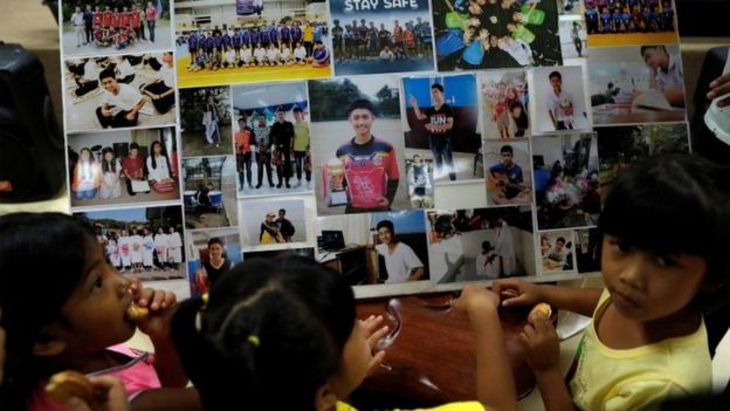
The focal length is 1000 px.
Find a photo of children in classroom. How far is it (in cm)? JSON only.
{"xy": [119, 91], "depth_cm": 151.6}
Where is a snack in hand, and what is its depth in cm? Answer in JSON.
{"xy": [69, 386], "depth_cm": 107.2}
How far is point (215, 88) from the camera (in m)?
1.512
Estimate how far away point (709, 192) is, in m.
1.160
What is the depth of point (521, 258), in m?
1.559
